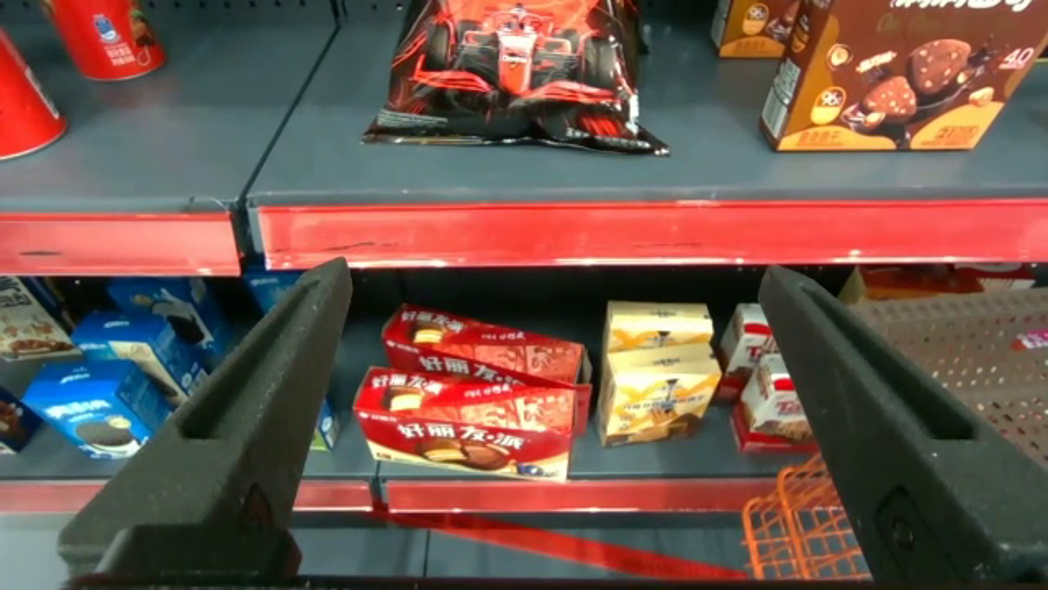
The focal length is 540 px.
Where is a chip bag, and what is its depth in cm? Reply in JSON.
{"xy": [514, 71], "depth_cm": 34.2}
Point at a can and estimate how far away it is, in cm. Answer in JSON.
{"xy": [103, 27], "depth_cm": 41.8}
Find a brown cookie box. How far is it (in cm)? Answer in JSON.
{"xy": [901, 74], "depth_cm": 35.2}
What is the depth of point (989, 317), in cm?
46.5
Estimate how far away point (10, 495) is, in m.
0.658
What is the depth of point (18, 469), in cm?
65.4
